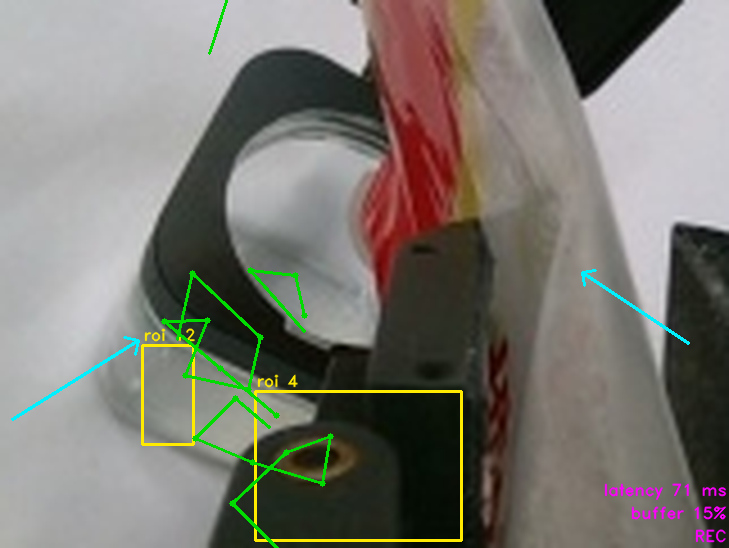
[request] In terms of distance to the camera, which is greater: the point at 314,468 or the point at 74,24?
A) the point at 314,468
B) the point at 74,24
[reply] B
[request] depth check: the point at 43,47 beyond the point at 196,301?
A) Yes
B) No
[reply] A
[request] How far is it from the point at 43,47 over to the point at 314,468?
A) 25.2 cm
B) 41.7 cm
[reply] A
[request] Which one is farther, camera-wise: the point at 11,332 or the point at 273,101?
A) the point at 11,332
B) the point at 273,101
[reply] A
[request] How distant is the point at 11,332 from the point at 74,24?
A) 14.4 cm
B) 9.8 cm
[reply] B
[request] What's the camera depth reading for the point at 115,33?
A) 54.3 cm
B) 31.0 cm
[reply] B
